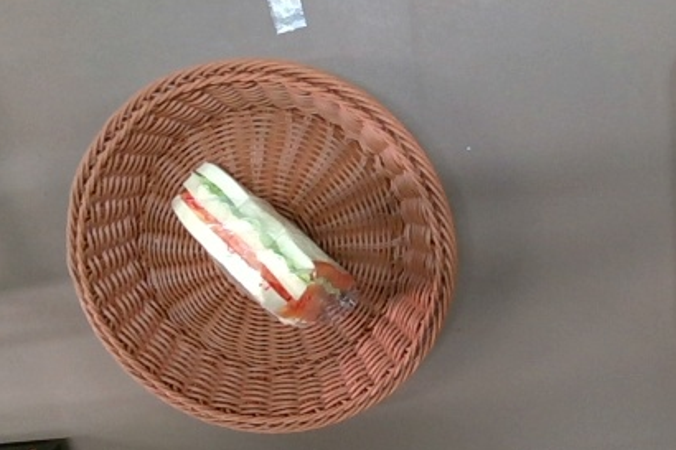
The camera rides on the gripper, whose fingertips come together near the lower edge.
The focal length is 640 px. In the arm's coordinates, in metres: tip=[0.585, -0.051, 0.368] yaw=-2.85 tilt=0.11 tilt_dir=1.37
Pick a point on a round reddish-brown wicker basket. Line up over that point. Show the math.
Round reddish-brown wicker basket: at (294, 132)
Going straight down, the gripper lands at: (375, 182)
Offset right in the picture ≈ -0.063 m
Offset up in the picture ≈ 0.040 m
Picture right, in the arm's axes = (cos(yaw), sin(yaw)) = (cos(-2.85), sin(-2.85)) = (-0.958, -0.287)
Picture up, in the arm's axes = (-sin(yaw), cos(yaw)) = (0.287, -0.958)
Move = offset right × picture right + offset up × picture up = -0.063 × (-0.958, -0.287) + 0.040 × (0.287, -0.958) = (0.072, -0.020) m
Goal = tip + move = (0.585, -0.051) + (0.072, -0.020) = (0.657, -0.071) m
Distance to move = √(0.072² + (-0.020)²) = 0.075 m
Lined up already (within 0.02 m)? 0.075 ≥ 0.02, so no
